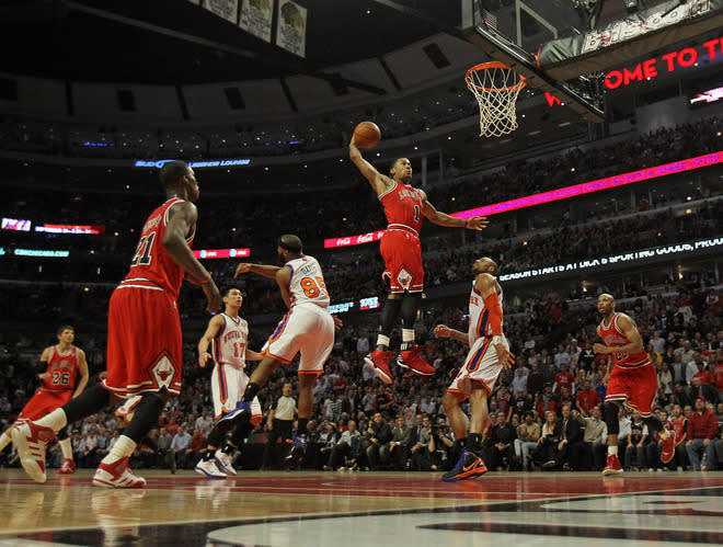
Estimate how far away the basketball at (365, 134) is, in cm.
667.0
